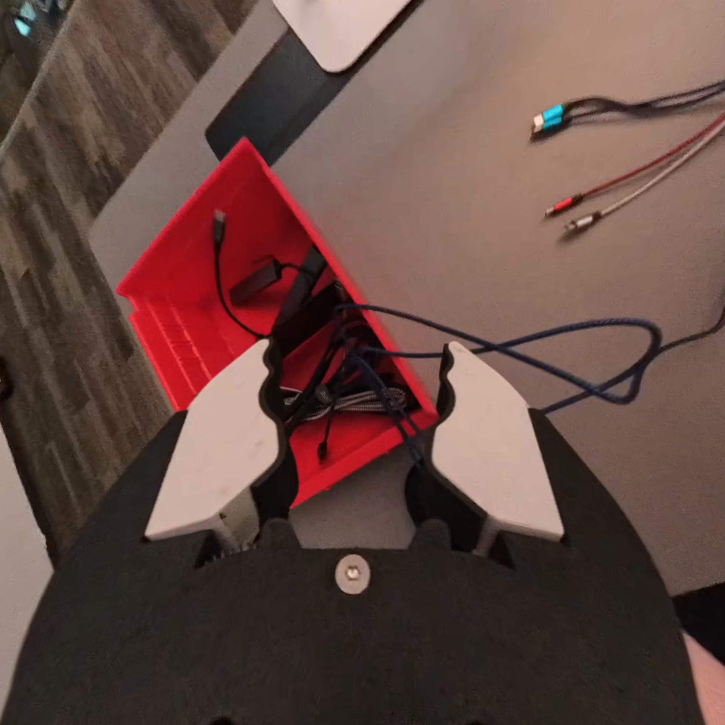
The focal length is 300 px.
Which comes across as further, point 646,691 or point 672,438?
point 672,438

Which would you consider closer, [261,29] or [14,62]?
[261,29]

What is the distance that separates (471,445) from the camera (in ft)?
0.25

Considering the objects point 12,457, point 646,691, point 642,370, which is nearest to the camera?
point 646,691

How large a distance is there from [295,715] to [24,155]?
309.1 centimetres

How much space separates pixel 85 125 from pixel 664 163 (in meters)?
2.52

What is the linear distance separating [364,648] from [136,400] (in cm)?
190.7

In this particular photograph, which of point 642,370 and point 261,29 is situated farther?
point 261,29

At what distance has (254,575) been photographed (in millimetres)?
50

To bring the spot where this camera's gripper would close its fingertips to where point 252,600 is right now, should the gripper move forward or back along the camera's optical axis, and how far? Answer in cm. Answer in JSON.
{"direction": "back", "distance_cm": 9.7}

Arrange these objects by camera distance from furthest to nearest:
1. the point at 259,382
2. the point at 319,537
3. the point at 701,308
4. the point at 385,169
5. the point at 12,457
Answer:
the point at 12,457 → the point at 319,537 → the point at 385,169 → the point at 701,308 → the point at 259,382

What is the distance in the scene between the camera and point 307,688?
0.04m

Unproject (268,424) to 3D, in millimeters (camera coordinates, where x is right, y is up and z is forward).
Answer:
(-26, -17, 84)

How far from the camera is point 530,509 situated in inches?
2.48

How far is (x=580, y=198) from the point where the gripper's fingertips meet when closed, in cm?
25.4

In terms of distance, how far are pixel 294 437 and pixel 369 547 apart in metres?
0.15

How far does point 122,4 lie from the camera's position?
5.013 feet

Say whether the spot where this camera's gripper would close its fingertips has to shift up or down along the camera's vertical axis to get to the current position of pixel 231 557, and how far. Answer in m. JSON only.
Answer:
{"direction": "down", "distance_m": 0.043}

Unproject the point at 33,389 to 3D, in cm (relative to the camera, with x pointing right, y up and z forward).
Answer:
(-204.9, -17.1, 189.6)

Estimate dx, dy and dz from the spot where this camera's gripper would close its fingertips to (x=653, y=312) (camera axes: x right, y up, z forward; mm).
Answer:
(238, 32, 105)

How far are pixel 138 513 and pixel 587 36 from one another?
438mm

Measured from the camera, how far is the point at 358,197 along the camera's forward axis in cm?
33.6

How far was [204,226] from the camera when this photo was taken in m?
0.31

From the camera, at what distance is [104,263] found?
1.600 ft

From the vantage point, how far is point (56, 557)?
1.79 meters

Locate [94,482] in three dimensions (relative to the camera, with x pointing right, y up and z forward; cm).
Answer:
(-149.6, -66.9, 169.6)

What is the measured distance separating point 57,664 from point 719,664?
14.68 inches
